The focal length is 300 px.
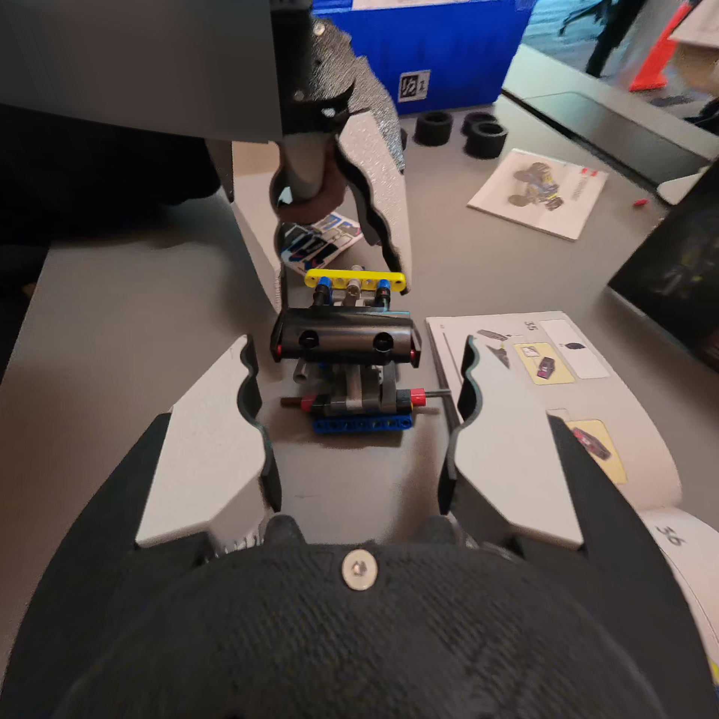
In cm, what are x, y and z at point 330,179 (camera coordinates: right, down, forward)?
(-2.0, -12.4, 20.9)

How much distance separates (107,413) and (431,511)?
0.203 meters

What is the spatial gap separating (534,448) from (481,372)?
0.032m

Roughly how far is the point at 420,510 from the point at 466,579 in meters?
0.118

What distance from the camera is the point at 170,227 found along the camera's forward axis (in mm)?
289

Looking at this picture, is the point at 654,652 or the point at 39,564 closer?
the point at 654,652

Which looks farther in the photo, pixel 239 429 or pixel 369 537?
pixel 369 537

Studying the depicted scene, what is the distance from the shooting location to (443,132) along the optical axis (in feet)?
1.183

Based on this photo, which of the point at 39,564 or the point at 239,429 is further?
the point at 39,564

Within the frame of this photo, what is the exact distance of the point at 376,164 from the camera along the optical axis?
0.167m

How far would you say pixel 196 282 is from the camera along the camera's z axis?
0.820ft

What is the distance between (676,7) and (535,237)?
2771 millimetres

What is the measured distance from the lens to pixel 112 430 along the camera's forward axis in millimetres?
182

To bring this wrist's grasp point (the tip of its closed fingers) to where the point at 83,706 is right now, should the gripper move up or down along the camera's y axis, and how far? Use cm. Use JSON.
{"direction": "down", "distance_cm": 5.7}

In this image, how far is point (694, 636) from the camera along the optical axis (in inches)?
1.81

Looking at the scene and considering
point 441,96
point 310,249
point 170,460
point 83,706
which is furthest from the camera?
point 441,96

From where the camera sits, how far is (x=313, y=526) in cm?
15.4

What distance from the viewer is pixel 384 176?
0.167 m

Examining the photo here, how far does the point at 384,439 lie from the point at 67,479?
17.8cm

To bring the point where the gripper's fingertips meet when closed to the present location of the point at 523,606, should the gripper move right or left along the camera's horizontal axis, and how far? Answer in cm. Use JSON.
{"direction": "right", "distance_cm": 2.5}

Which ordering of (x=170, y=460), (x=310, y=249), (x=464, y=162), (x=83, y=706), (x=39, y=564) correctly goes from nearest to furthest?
(x=83, y=706) < (x=170, y=460) < (x=39, y=564) < (x=310, y=249) < (x=464, y=162)

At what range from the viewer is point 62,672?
1.67 inches

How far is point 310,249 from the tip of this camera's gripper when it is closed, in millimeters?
150

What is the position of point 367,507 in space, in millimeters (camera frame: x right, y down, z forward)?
(4, 78, 158)

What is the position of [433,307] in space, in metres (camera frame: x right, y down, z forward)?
(0.057, -0.040, 0.233)

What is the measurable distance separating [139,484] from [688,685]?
3.90 inches

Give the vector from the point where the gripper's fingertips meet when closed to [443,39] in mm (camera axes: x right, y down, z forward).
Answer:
(100, -367, 208)
